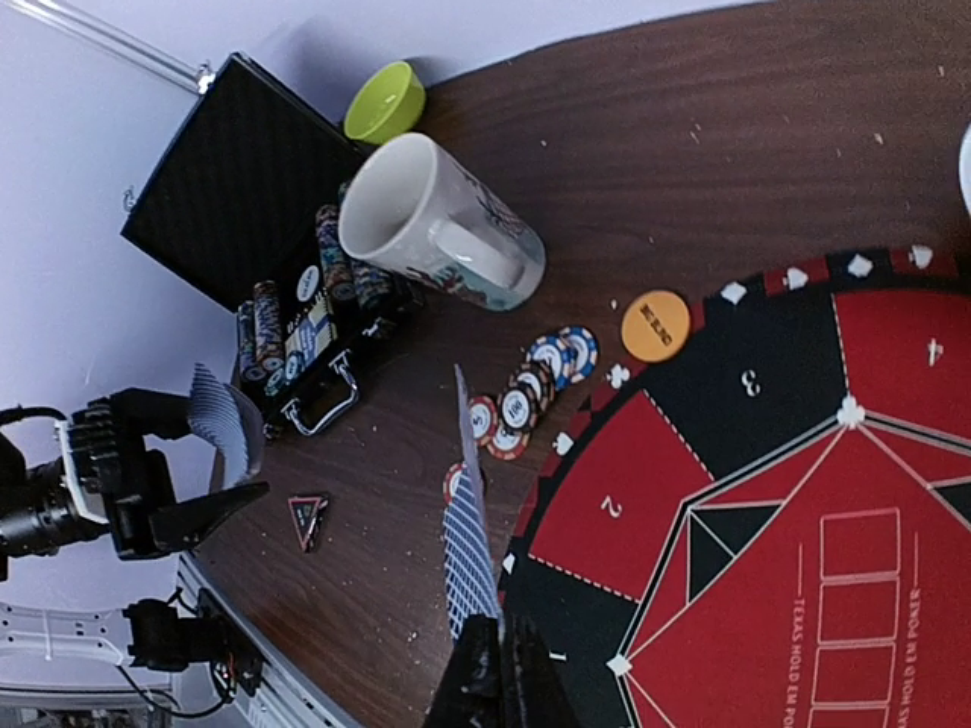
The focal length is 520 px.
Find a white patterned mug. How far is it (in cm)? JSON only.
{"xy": [419, 219], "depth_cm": 29.0}
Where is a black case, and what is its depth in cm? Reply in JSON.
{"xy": [228, 205], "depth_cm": 56.6}
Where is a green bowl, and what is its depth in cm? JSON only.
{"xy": [372, 106], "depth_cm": 58.2}
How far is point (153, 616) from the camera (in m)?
0.47
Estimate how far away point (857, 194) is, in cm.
25.8
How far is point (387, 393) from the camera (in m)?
0.47
